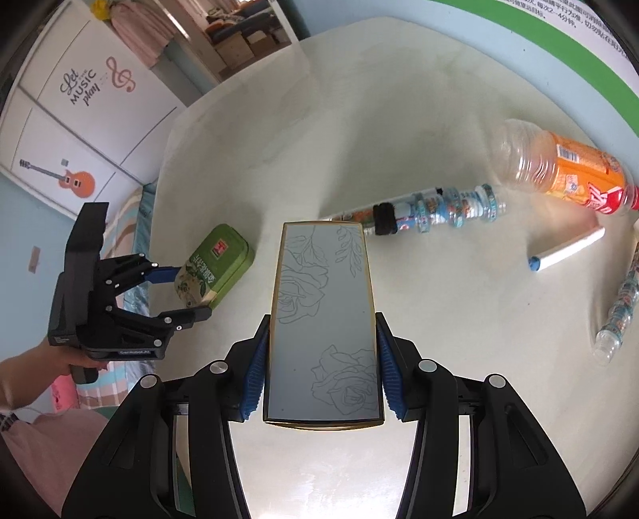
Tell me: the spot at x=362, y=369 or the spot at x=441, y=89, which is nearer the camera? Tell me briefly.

The spot at x=362, y=369 sits closer.

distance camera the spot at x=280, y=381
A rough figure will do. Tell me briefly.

Roughly 3 inches.

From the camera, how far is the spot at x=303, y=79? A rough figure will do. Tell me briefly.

About 15 inches from the camera.

